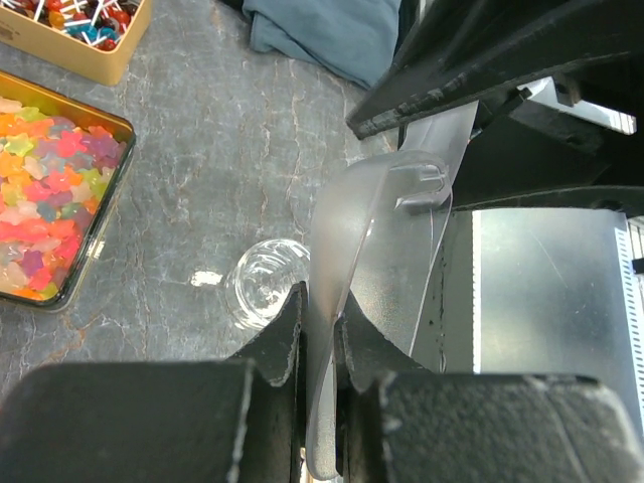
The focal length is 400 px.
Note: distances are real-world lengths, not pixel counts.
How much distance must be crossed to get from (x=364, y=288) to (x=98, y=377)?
0.13m

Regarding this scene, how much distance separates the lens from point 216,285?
39.2 centimetres

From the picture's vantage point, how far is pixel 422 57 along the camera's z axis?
142 mm

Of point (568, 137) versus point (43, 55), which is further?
point (43, 55)

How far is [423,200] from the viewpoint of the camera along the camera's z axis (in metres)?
0.17

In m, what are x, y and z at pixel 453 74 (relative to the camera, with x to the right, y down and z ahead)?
(0.040, -0.054, 0.125)

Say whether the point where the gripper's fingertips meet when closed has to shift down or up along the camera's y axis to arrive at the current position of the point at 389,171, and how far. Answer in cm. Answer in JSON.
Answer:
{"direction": "up", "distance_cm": 4.5}

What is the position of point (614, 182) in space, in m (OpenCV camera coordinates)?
(0.101, -0.021, 0.138)

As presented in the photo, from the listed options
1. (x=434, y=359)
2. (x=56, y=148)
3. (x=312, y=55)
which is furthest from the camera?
(x=312, y=55)

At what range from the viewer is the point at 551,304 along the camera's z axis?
1.967 ft

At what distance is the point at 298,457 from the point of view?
6.8 centimetres

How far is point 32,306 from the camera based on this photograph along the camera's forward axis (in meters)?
0.29

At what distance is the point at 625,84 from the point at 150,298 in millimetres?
367

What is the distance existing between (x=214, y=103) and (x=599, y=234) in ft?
2.26

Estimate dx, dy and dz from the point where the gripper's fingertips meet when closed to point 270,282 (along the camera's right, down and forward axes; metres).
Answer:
(-0.059, 0.023, 0.266)

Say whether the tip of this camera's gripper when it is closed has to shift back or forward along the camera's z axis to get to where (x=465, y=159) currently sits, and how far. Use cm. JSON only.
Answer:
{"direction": "forward", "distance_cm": 2.8}

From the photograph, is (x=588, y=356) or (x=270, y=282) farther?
(x=588, y=356)

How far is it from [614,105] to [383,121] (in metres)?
0.09

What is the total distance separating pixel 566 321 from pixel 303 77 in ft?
1.74

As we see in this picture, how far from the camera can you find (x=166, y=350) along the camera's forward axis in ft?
1.17

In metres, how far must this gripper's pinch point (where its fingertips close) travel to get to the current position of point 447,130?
0.09

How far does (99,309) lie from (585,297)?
2.264ft

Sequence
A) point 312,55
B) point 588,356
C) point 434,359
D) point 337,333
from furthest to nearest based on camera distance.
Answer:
point 588,356 → point 312,55 → point 434,359 → point 337,333

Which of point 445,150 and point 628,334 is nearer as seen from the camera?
point 445,150

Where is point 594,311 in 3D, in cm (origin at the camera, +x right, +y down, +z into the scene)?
(43.7, 11.2, 64.1)

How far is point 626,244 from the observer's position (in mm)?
741

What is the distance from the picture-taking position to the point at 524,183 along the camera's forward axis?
156mm
